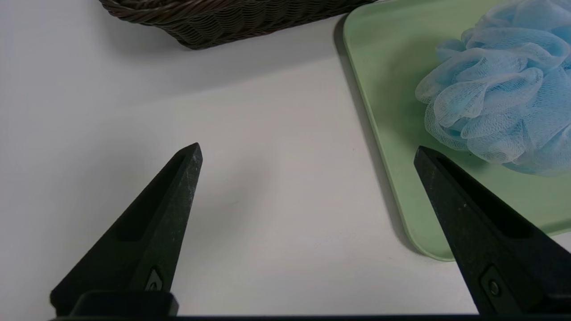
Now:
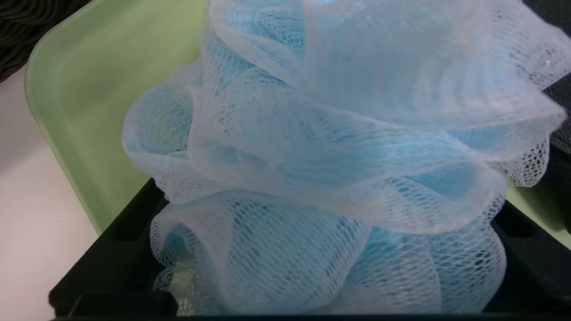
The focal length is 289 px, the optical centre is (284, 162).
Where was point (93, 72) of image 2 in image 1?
[369, 31]
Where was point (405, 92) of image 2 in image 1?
out of view
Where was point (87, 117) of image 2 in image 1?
[360, 50]
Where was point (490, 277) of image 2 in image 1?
out of view
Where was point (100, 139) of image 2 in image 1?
[365, 62]
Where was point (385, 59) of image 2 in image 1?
out of view
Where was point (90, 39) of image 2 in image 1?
[373, 16]
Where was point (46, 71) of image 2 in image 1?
[350, 22]
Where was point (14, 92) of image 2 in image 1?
[319, 28]
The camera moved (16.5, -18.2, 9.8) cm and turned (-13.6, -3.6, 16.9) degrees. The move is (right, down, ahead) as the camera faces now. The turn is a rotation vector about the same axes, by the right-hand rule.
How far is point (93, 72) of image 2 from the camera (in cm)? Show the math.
Match in image 1: (369, 31)
Lens distortion: small
Without the rotation = (369, 31) rotated by (13.6, 3.6, -16.9) degrees = (344, -94)
Shift in x = 344 - 93 = 251 px
Pixels from centre = 344 - 284 = 60 px
Depth = (focal length * move right - pixels from centre * move ahead) / shift = (289 * 16.5 - 60 * 9.8) / 251 = (4768.5 - 588) / 251 = 4180.5 / 251 = 16.7 cm
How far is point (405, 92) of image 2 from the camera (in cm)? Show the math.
Match in image 1: out of view, so can't triangulate
Estimated depth: about 7.1 cm
